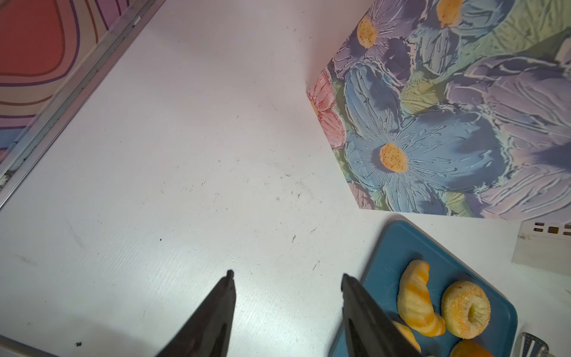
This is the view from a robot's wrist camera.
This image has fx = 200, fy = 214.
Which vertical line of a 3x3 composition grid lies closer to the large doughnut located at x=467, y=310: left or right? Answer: right
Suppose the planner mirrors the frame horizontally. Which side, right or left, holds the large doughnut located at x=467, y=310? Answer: left
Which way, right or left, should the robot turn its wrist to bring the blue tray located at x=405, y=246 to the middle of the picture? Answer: right
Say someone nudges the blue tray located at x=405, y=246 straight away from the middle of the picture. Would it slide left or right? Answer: right
